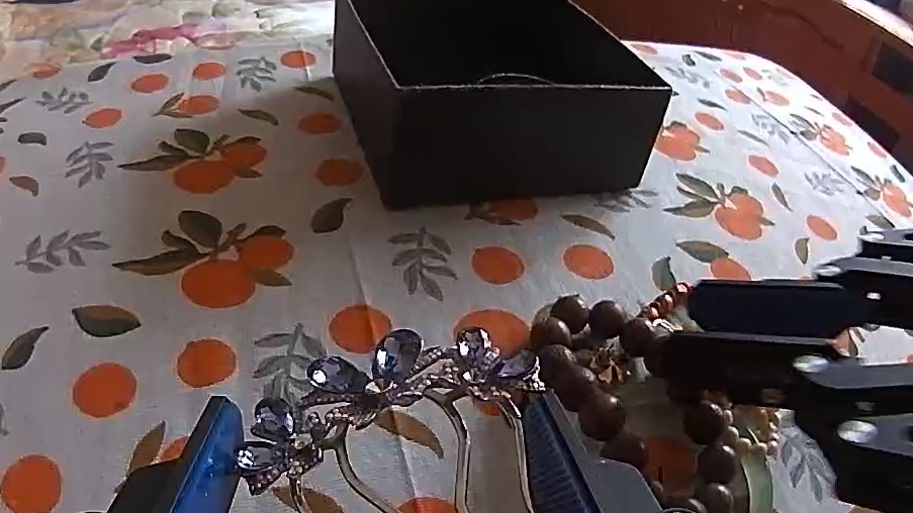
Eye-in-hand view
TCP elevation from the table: 4.7 cm
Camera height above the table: 16.0 cm
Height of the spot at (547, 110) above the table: 4.6 cm
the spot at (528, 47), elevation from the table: 2.3 cm
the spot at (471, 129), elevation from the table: 3.8 cm
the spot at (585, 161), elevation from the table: 2.0 cm
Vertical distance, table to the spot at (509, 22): 3.7 cm
